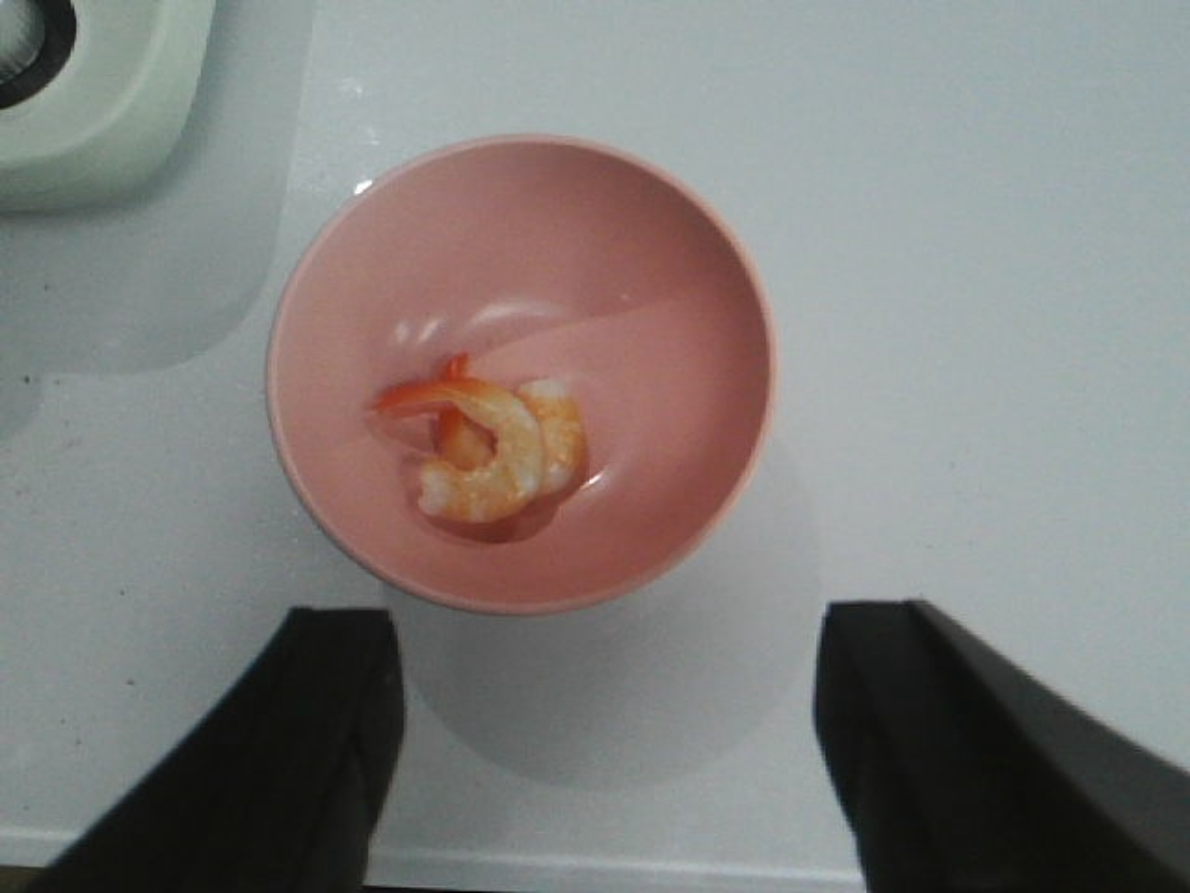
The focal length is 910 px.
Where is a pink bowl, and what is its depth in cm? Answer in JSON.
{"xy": [543, 255], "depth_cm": 29.3}
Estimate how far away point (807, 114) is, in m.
0.337
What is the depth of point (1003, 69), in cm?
34.3
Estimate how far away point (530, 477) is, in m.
0.277
